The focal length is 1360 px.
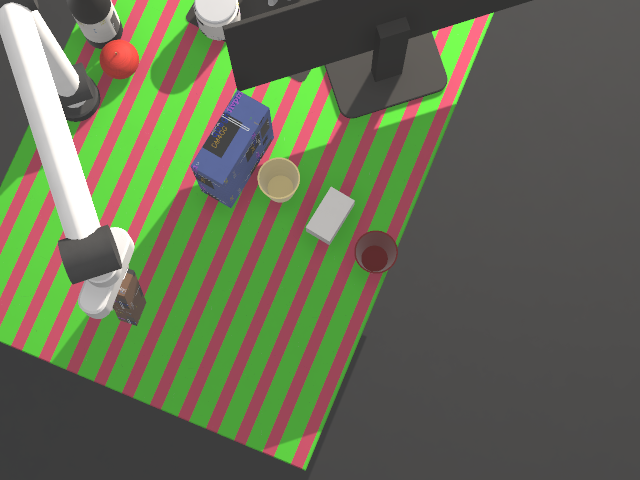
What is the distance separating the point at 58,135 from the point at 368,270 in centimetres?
71.1

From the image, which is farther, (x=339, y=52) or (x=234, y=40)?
(x=339, y=52)

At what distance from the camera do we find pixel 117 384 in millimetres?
2557

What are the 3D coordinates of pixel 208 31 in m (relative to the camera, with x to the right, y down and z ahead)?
(-0.214, -0.401, 2.617)

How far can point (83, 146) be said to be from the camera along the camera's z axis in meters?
2.633

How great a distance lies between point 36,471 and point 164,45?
1197mm

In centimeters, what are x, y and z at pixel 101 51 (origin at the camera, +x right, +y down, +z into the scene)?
(-41.9, -36.2, 261.0)

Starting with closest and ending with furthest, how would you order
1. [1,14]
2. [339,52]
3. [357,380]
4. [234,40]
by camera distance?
[1,14] → [234,40] → [339,52] → [357,380]

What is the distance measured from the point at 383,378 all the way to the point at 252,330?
2.713 ft

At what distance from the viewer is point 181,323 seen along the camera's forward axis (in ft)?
8.449

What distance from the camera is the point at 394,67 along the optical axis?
2581mm

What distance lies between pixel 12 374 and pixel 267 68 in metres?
1.293

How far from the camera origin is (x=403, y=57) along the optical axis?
2533mm

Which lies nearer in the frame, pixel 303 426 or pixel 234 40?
pixel 234 40

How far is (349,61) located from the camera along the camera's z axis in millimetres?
2647

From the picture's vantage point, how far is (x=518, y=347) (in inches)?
131.58

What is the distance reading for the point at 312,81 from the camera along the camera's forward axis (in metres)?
2.653
